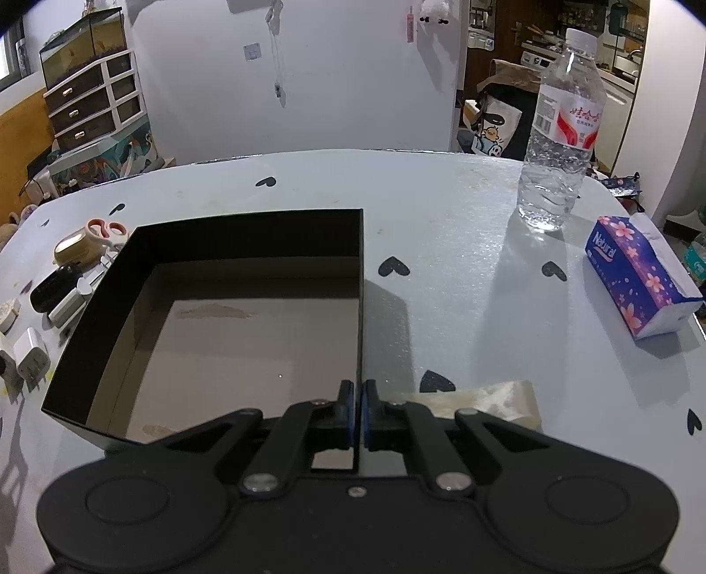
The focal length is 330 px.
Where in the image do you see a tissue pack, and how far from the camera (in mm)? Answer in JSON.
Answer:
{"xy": [640, 276], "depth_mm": 209}

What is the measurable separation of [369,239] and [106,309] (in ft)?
0.799

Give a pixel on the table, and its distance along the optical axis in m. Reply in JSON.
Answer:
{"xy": [463, 265], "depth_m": 0.289}

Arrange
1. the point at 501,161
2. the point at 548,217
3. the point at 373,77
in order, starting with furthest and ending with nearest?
the point at 373,77, the point at 501,161, the point at 548,217

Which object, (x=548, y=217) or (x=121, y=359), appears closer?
(x=121, y=359)

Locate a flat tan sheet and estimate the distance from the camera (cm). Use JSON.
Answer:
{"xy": [499, 398], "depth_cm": 19.6}

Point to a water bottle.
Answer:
(558, 133)

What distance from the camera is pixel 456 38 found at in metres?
0.746

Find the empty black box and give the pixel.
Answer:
[362, 309]

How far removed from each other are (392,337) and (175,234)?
197mm

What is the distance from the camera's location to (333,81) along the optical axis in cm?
89.4

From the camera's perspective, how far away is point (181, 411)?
19.9 centimetres

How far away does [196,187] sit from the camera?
406 mm

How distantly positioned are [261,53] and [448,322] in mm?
1078

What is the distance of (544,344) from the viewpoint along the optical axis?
231mm

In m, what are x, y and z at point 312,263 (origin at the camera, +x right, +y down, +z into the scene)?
(-0.039, -0.035, 0.264)

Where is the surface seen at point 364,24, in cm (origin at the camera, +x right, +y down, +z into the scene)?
(1.2, -86.6, 73.4)

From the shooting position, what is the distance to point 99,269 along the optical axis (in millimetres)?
283

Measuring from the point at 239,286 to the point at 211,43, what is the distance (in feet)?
3.482

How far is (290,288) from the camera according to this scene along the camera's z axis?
0.270 m

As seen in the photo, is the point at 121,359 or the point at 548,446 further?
the point at 121,359

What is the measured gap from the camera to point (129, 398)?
203 millimetres
